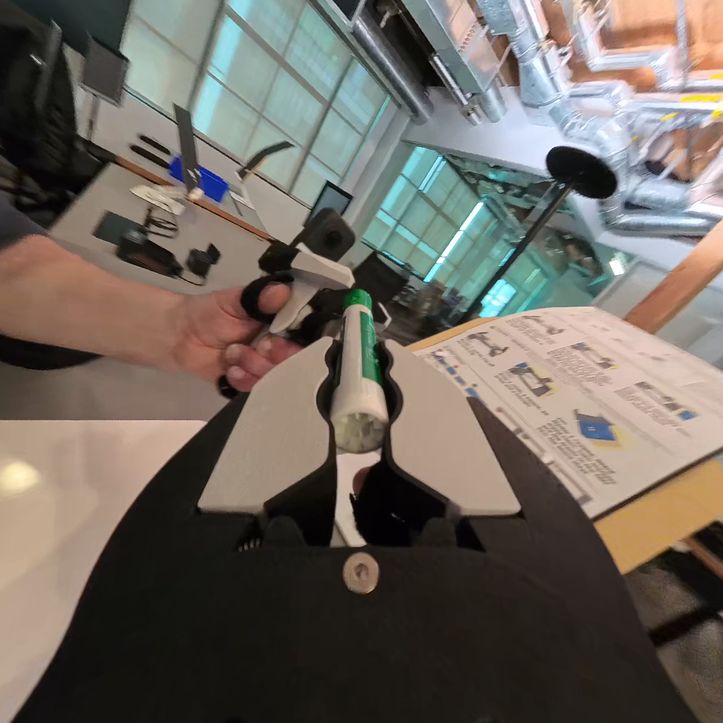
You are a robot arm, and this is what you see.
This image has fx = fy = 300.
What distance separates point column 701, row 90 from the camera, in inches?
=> 82.2
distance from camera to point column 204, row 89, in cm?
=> 385.0
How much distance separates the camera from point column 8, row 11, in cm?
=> 126.6
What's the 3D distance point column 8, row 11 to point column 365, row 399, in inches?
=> 94.2
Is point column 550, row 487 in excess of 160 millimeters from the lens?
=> No.
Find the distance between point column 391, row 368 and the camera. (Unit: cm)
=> 10.7
